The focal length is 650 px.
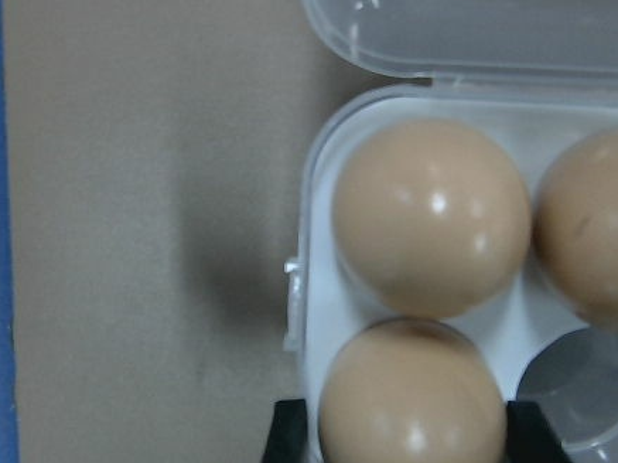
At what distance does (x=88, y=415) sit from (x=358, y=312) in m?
0.10

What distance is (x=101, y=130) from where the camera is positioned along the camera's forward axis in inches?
7.14

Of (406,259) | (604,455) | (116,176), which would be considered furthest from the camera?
(116,176)

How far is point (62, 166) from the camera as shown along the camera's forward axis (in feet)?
0.60

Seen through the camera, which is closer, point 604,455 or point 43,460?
point 604,455

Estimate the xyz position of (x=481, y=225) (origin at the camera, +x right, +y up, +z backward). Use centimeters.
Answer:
(3.2, 0.1, -11.9)

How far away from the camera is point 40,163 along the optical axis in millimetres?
184

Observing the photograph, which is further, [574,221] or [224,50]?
[224,50]

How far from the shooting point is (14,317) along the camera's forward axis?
191mm

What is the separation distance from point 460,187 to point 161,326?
0.10m

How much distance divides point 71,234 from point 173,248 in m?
0.03

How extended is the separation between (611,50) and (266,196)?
0.329 ft

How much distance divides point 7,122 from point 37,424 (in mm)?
87

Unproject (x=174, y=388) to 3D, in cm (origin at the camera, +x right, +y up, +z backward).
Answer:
(-3.9, -4.5, -19.2)

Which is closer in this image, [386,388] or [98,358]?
[386,388]

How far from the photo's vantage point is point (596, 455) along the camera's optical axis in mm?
164

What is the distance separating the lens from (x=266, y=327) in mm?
188

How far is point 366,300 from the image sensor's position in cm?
14.9

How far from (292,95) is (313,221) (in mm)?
46

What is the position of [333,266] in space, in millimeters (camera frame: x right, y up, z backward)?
(5, -8, -147)

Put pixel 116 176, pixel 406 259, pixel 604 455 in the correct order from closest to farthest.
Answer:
pixel 406 259, pixel 604 455, pixel 116 176

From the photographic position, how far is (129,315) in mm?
189

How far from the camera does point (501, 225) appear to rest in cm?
11.9
